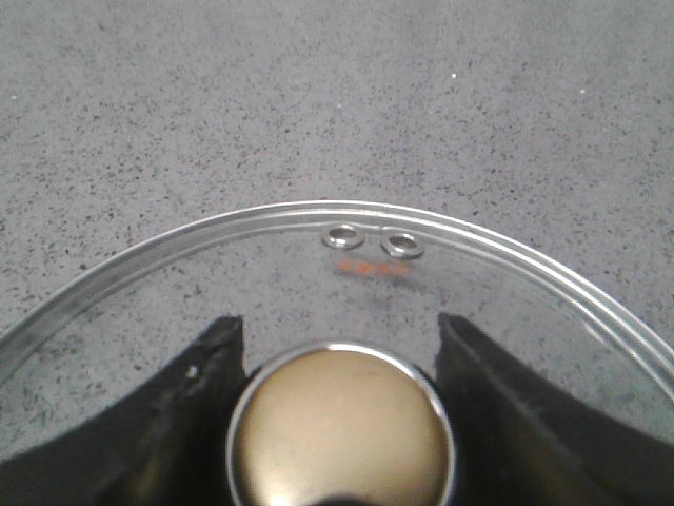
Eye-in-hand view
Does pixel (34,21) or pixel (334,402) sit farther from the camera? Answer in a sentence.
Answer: Pixel (34,21) is deeper.
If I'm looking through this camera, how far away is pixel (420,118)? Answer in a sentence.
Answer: It's roughly 29.2 centimeters from the lens.
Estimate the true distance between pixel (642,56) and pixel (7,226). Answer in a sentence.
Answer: They're about 38.7 centimeters apart.
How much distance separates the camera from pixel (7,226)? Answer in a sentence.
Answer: That's 22.3 centimeters.
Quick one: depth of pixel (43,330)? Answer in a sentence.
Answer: Its depth is about 18.5 centimeters.
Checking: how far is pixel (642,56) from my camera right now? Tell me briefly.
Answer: Roughly 35.2 centimeters from the viewpoint.
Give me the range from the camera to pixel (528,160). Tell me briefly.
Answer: 26.7 centimeters from the camera.
